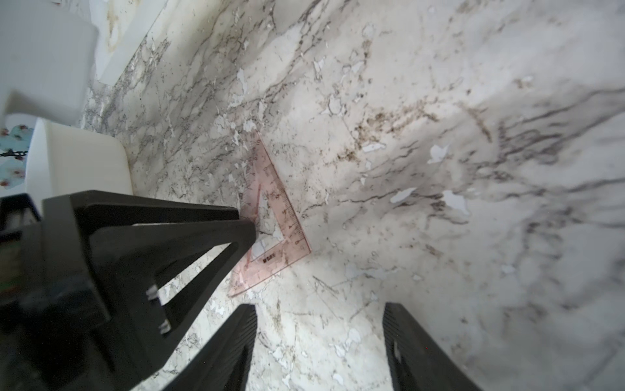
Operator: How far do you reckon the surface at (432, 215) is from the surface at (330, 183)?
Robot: 2.0 inches
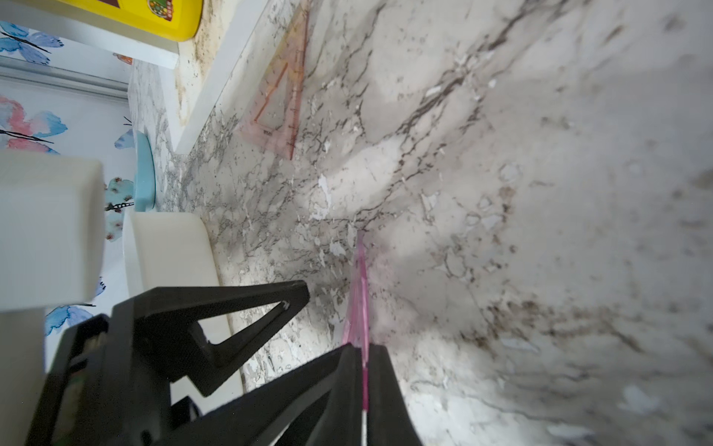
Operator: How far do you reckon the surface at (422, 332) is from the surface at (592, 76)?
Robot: 3.9 inches
